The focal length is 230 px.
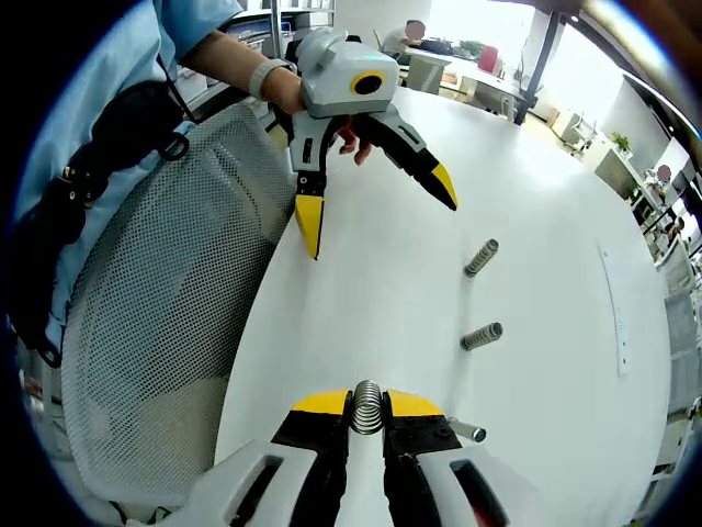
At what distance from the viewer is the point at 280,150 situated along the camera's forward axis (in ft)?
0.872

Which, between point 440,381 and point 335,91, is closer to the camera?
point 335,91

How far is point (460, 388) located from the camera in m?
0.193

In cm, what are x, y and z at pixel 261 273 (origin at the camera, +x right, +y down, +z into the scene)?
(-12.3, -0.7, 27.1)

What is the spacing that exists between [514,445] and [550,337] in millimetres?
138

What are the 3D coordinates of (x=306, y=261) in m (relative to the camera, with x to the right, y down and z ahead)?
(-0.058, -0.019, 0.245)

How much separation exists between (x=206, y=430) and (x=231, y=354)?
0.340ft

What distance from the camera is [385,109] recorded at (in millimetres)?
179

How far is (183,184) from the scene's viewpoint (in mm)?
172

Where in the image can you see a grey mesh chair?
(144, 331)

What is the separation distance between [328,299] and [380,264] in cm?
6.7

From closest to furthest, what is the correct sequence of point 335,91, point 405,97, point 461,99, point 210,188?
point 335,91
point 210,188
point 405,97
point 461,99

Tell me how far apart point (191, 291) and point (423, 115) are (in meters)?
0.560

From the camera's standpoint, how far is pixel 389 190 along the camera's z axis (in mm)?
299

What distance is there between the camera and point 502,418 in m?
0.176

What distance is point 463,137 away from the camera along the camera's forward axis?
39.6 centimetres

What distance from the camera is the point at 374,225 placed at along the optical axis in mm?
271

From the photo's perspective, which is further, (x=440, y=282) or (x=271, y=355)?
(x=440, y=282)
